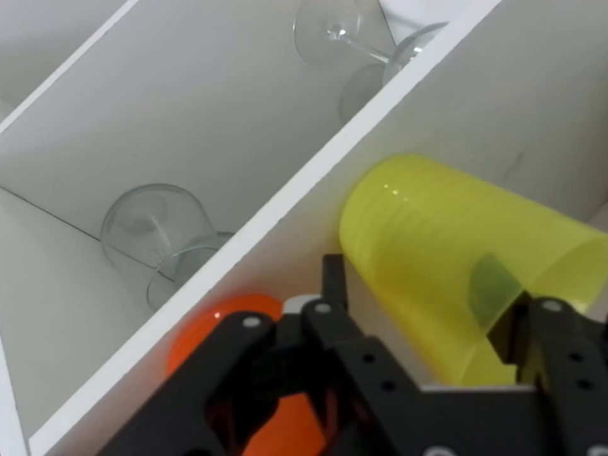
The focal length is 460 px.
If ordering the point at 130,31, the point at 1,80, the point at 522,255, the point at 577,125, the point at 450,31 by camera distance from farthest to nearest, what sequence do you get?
1. the point at 1,80
2. the point at 130,31
3. the point at 577,125
4. the point at 450,31
5. the point at 522,255

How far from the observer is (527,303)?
0.128m

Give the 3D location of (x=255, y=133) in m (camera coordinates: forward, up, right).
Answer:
(0.462, 0.093, -0.047)

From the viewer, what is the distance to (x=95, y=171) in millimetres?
396

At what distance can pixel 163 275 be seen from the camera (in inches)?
16.79

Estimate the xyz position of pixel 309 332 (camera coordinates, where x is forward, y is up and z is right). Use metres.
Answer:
(0.117, -0.026, 0.001)

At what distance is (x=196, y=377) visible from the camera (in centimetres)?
9.8

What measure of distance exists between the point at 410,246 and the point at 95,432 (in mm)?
146

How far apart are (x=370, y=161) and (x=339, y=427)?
0.117m

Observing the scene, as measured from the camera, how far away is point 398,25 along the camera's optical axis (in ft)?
1.516

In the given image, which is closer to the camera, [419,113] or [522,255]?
[522,255]

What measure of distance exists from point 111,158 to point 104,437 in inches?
10.26

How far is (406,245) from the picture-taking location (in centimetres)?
16.6

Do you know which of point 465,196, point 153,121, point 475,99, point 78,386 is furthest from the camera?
point 153,121

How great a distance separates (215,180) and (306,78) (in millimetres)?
135

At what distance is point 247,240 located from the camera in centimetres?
18.5

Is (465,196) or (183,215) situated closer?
(465,196)

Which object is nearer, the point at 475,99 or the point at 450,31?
the point at 450,31

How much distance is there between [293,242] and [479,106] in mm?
108

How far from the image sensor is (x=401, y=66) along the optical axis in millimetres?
348

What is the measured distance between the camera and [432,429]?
73 millimetres

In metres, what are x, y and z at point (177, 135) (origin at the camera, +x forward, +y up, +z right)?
(0.418, 0.082, -0.112)
